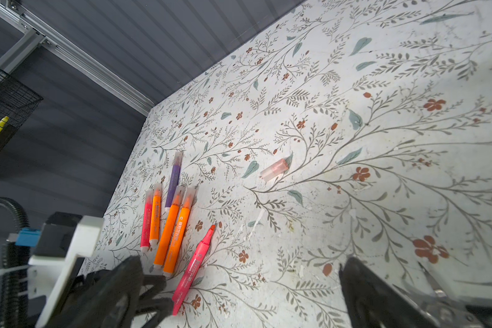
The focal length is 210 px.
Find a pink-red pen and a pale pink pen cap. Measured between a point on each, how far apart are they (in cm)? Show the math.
Pink-red pen: pixel (202, 248), depth ≈ 28.9 cm
Pale pink pen cap: pixel (280, 166), depth ≈ 26.4 cm
Gap in the image plane ≈ 15.1 cm
Depth gap = 28.9 - 26.4 = 2.5 cm
Distance = sqrt(gap in the image plane^2 + depth gap^2) = sqrt(15.1^2 + 2.5^2) = 15.3 cm
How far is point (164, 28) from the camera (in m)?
0.578
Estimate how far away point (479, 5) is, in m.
0.211
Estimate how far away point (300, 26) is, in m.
0.404
